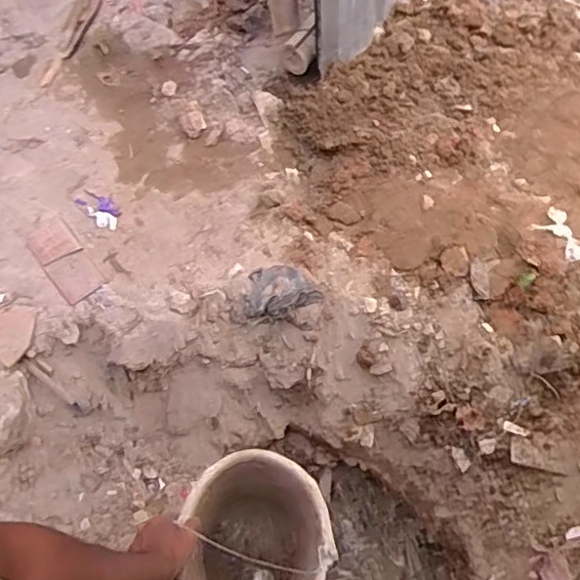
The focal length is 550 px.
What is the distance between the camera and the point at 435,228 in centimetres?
124.7

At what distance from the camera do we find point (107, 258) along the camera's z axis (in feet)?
4.015

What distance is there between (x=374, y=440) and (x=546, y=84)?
3.213 ft

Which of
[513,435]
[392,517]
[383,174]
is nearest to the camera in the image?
[513,435]

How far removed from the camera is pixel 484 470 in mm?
1219

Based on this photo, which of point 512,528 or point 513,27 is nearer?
point 512,528

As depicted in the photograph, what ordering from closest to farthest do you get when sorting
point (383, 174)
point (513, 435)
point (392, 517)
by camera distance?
point (513, 435), point (383, 174), point (392, 517)

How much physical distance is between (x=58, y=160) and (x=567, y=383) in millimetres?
1222

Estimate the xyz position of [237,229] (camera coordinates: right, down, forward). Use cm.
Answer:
(-11.8, -13.6, 125.5)

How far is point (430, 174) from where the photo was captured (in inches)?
50.86

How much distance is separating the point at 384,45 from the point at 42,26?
87.4cm

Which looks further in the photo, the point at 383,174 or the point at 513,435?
the point at 383,174

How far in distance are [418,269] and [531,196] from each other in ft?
1.092

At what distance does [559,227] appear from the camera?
1216 millimetres

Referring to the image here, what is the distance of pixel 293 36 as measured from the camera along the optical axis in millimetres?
1277

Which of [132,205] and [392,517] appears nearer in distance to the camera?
[132,205]

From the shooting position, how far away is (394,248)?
122.6 cm

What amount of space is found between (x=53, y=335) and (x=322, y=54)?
86.4 cm

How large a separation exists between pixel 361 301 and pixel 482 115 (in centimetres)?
56.7

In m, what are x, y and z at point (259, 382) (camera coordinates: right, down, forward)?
(-0.070, 0.211, 1.266)

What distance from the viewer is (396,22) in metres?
1.466

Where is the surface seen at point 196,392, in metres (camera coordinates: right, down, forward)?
(-0.212, 0.232, 1.263)

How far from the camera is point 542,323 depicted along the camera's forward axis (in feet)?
3.840
